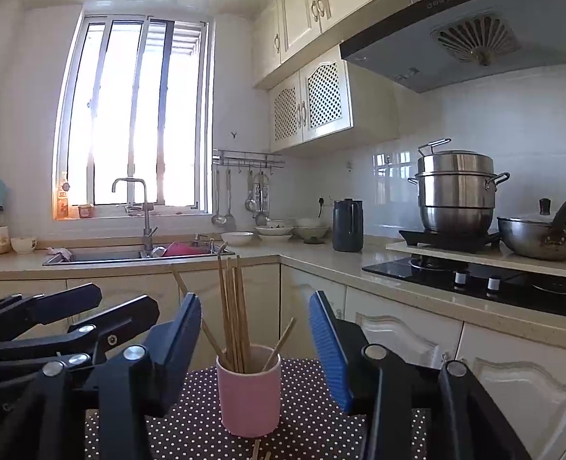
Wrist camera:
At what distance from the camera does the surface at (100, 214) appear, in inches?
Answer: I'd say 52.5in.
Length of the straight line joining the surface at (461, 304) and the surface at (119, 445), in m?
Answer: Just about 0.661m.
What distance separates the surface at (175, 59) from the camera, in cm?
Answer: It's 151.4cm away.
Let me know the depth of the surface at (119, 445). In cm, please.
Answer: Approximately 3.9cm.
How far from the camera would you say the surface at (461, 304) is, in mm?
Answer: Estimated at 525mm.
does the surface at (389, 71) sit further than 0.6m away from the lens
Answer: Yes
